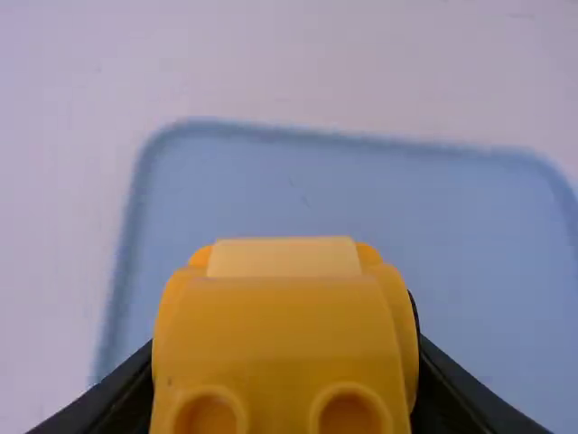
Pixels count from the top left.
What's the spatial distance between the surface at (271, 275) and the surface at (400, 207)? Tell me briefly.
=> About 15.3 cm, straight-line.
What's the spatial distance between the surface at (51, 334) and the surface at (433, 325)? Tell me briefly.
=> About 19.2 cm, straight-line.
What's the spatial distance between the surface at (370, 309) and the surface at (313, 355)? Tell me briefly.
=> About 1.4 cm, straight-line.
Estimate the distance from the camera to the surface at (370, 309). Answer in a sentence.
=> It's roughly 6.9 cm from the lens.
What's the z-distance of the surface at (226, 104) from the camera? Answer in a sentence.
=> I'd estimate 22.5 cm.
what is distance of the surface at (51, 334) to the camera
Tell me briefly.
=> 16.6 cm or so.
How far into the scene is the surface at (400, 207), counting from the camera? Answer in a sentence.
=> It's about 21.3 cm away.
